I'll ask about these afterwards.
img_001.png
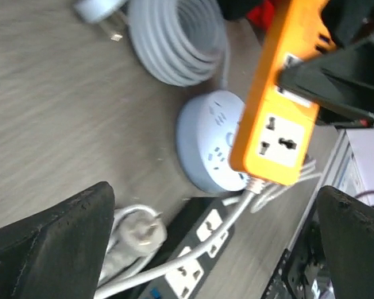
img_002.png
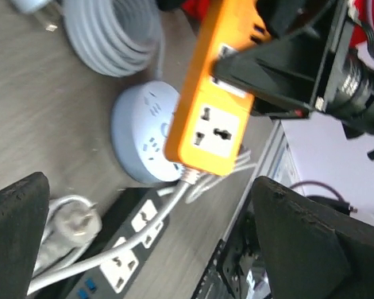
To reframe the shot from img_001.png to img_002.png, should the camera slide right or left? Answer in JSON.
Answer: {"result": "right"}
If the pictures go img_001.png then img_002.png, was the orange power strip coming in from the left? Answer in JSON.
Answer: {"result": "no"}
